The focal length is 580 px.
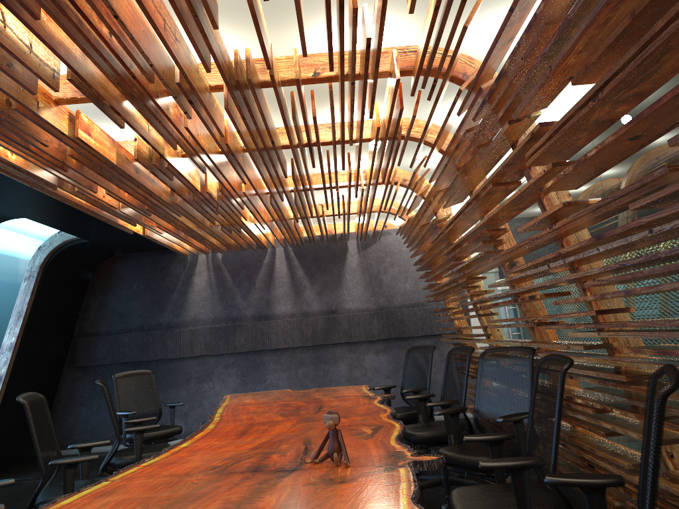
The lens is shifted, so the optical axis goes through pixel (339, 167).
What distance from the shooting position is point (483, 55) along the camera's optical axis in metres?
4.86

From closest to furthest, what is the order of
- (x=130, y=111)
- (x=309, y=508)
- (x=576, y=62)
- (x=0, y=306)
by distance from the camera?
(x=309, y=508) < (x=576, y=62) < (x=130, y=111) < (x=0, y=306)

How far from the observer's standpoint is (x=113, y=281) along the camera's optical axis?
32.1 ft

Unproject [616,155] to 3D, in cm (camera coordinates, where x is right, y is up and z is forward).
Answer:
(121, 5, 255)

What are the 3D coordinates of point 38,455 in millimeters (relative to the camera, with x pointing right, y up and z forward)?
(-1941, -1862, 3753)

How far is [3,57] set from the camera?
3050 millimetres

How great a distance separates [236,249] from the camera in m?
9.54

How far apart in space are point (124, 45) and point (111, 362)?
26.0 ft

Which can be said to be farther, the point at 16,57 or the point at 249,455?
the point at 249,455

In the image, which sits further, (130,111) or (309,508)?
(130,111)

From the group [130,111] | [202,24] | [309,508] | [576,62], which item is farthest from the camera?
[130,111]

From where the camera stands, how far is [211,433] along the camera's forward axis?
4.23m

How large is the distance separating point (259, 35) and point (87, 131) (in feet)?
6.48

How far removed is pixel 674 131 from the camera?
3944mm

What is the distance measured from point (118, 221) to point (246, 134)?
3174mm

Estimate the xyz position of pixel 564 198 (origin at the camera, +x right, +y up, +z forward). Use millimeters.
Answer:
(1410, -195, 3642)

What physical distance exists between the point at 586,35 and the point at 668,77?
35 centimetres

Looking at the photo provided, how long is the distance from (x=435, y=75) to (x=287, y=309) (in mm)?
6792

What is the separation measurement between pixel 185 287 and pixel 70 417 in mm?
2628

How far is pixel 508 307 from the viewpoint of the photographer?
8.24 m

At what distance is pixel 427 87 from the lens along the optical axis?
213 inches

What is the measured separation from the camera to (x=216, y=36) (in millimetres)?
3168
